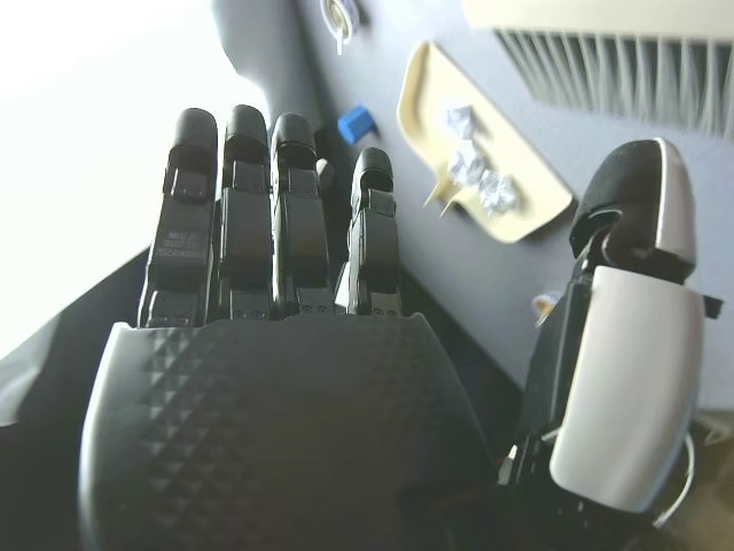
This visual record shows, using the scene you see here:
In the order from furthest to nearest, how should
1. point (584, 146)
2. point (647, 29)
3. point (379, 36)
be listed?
point (379, 36) > point (584, 146) > point (647, 29)

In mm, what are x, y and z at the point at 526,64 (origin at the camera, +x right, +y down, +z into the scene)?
(104, -152, 233)

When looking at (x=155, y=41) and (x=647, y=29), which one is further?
(x=155, y=41)

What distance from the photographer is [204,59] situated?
384 millimetres

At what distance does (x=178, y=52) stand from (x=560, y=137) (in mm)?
379

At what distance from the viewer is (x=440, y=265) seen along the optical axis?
2.120 feet

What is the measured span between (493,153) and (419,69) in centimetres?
10.2

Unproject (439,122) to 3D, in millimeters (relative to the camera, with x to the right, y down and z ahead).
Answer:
(70, -173, 361)

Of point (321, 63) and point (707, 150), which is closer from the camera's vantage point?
point (707, 150)

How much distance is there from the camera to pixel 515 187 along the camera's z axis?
13.36 inches

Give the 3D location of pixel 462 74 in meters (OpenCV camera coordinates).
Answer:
(0.076, -0.180, 0.291)

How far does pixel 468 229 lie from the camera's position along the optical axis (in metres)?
0.475

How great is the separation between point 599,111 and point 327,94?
402mm

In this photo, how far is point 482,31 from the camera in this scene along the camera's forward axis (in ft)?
0.820

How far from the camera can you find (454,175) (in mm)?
392

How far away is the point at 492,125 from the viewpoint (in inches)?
11.97

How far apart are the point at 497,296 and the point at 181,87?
0.492m

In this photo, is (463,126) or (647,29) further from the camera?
(463,126)

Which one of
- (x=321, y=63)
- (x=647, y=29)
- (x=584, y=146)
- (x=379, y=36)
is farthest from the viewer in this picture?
(x=321, y=63)

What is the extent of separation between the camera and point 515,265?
1.462 feet

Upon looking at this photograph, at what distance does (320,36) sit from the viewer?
0.423 metres

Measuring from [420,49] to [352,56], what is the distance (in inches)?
5.01

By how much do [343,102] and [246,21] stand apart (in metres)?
0.158
